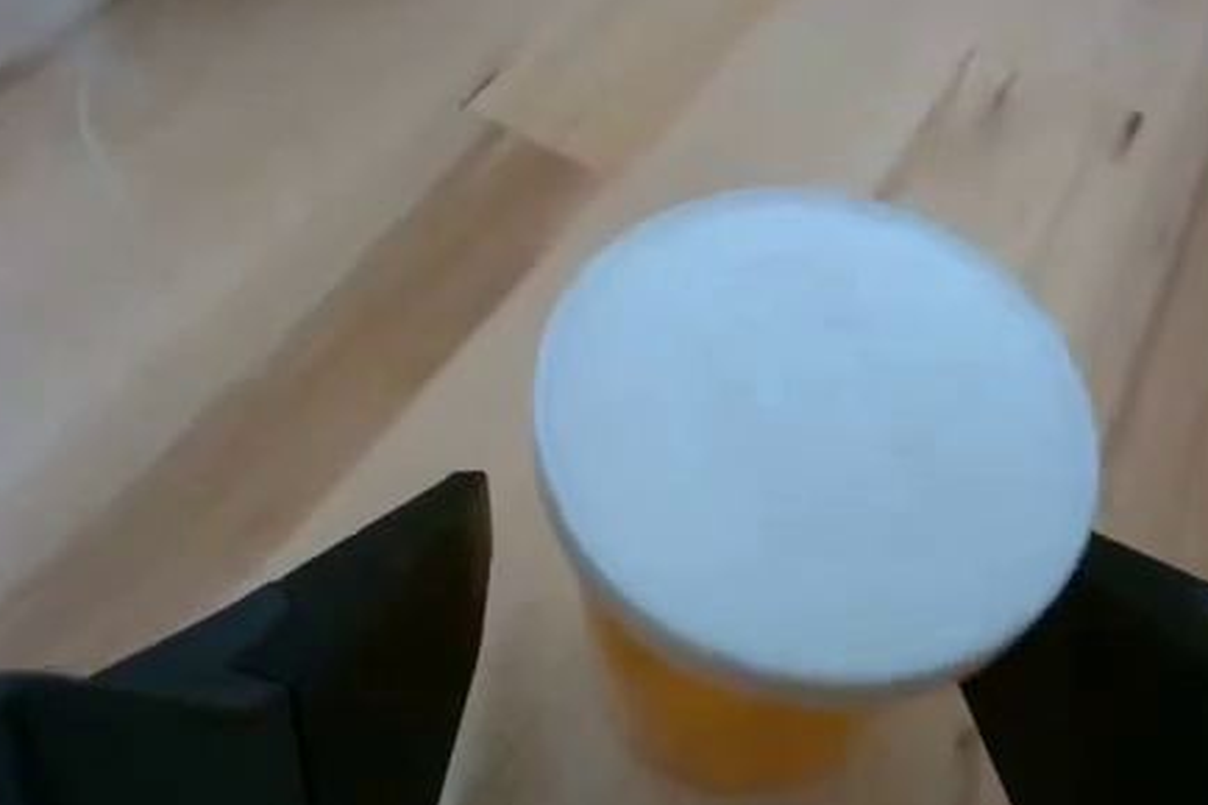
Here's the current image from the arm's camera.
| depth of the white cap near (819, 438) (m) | 0.073 |
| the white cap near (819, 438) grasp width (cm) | 4.5 |
